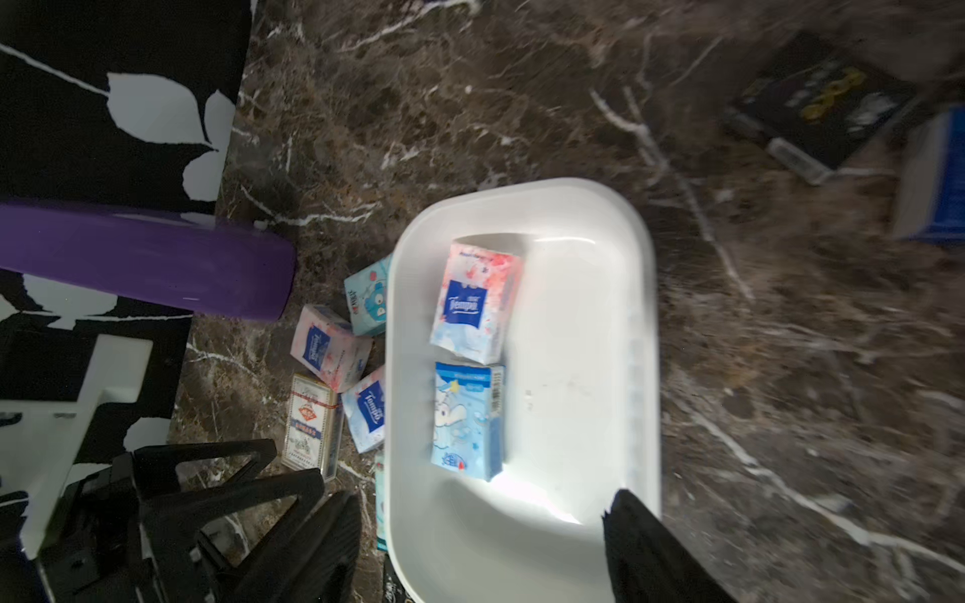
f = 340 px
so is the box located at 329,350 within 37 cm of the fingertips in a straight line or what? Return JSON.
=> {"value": true}
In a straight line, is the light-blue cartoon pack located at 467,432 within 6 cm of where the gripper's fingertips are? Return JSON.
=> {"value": false}
